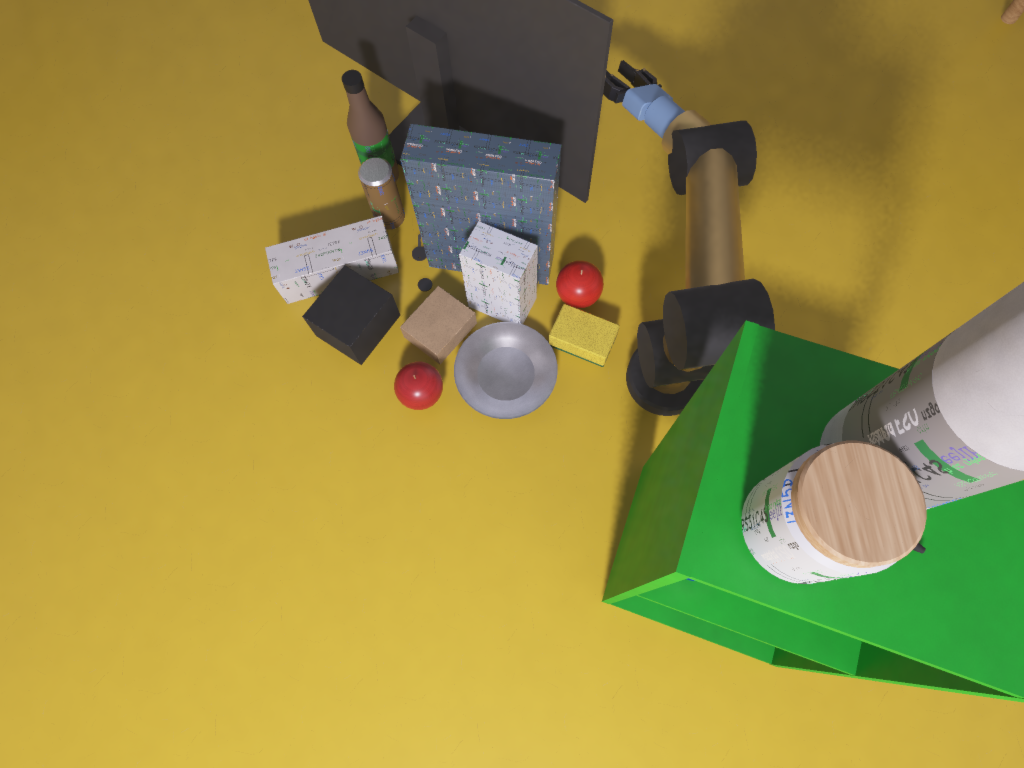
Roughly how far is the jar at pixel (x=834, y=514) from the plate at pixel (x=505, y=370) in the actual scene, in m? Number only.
0.746
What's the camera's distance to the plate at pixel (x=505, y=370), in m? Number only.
1.114
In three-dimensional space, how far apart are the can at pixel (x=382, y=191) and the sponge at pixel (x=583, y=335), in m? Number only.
0.390
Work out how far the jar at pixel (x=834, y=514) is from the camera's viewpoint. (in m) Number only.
0.400
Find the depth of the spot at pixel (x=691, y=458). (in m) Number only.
0.603
